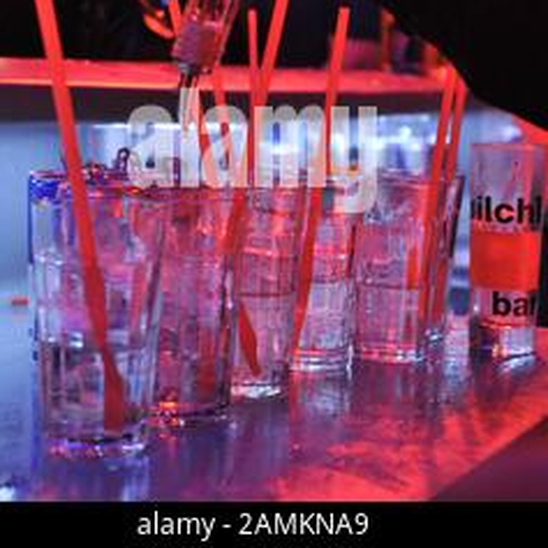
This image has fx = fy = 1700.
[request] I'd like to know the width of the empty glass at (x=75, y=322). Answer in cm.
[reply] 5.6 cm.
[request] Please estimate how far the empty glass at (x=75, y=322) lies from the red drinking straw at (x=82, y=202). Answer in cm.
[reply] 5.6 cm.
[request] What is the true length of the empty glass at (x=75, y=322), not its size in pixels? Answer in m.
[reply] 0.130 m.
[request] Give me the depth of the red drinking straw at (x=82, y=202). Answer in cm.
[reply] 77.4 cm.
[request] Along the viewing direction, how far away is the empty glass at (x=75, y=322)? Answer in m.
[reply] 0.780 m.
